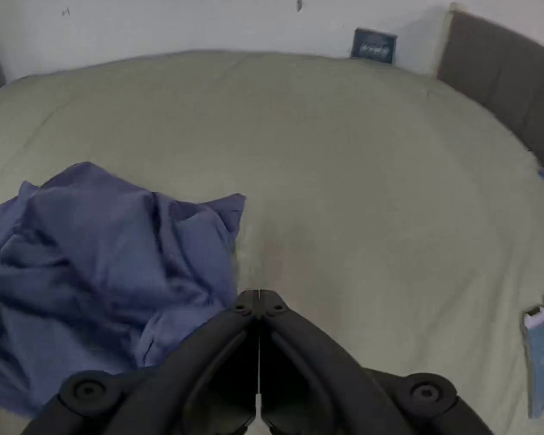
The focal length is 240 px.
(1) How far is the spot at pixel <305, 179> from me, looking through this camera?
a) 0.288 m
b) 0.187 m
c) 0.443 m
Solution: a)
(2) Tell me the distance between the camera and the spot at pixel <173, 93>.
a) 0.433 m
b) 0.203 m
Solution: a)
(3) From the camera, how far is the spot at pixel <70, 214>?
a) 0.185 m
b) 0.127 m
Solution: a)
(4) is the spot at pixel <192, 290> nearer to camera compared to the spot at pixel <256, 283>
a) No
b) Yes
Solution: b)
(5) Is the spot at pixel <198, 36> or the spot at pixel <347, 242> the nearer one?
a) the spot at pixel <347, 242>
b) the spot at pixel <198, 36>
Solution: a)
